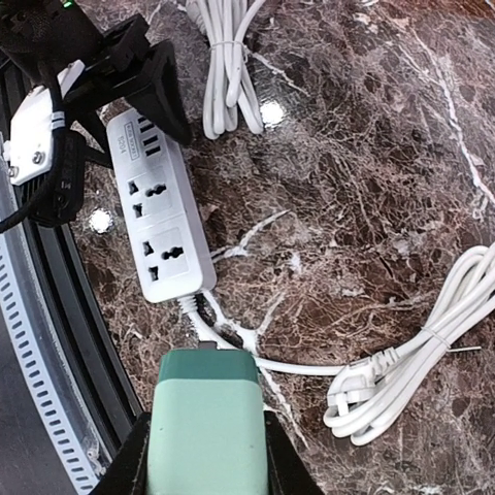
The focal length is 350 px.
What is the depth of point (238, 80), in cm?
23.1
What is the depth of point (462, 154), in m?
0.217
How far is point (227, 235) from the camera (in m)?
0.271
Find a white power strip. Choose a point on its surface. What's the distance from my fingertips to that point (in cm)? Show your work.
Where the fingertips would meet: pixel (208, 427), depth ≈ 9.4 cm
White power strip: pixel (162, 219), depth ≈ 25.6 cm
Ahead = object depth - fingertip depth = 25.6 - 9.4 = 16.2 cm
Right of the fingertips ≈ -3.3 cm
Down from the fingertips ≈ -7.3 cm
Straight-line distance = sqrt(ahead^2 + right^2 + down^2) = sqrt(16.2^2 + (-3.3)^2 + (-7.3)^2) = 18.1 cm
